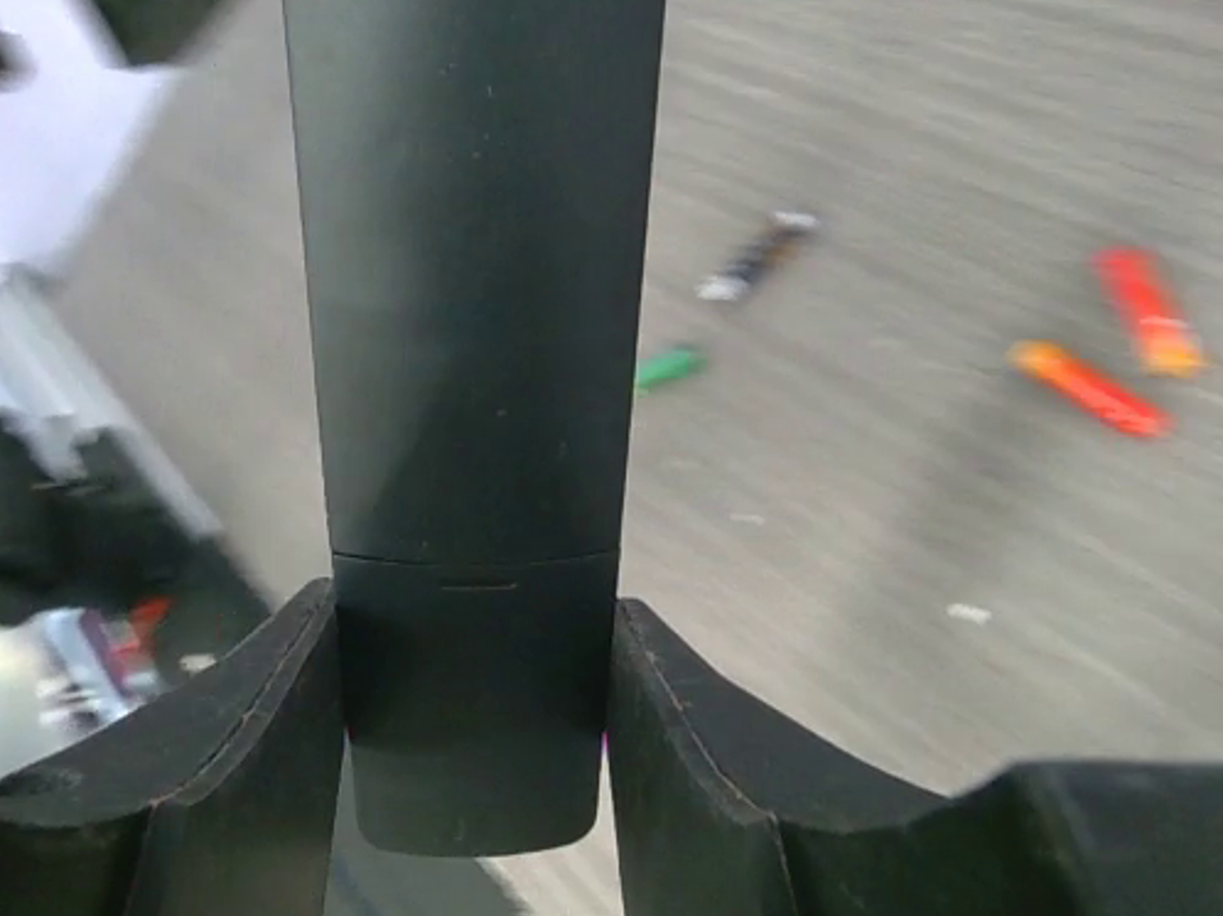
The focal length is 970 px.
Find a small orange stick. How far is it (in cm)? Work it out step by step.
Pixel: (1089, 386)
Edges: (1016, 343), (1160, 433)
Size in the image = √((1160 − 1016)² + (433 − 343)²) = 170 px
True size ≈ 5.0 cm
Distance = focal length × true size ÷ size in the image = 970 × 5.0 ÷ 170 = 28.5 cm
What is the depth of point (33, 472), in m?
0.447
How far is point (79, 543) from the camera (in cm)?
47.3
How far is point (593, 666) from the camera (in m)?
0.135
